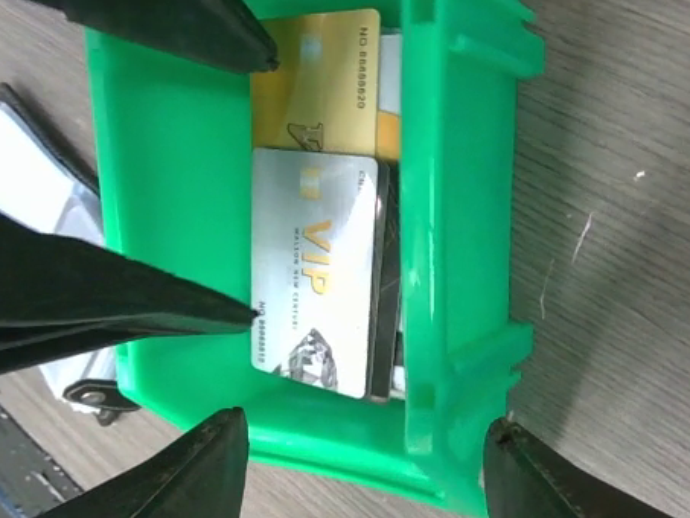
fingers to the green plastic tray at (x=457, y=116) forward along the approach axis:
61 mm
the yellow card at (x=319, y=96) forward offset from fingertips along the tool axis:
127 mm
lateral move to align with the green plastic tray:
right: 23 mm
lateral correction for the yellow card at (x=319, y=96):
left
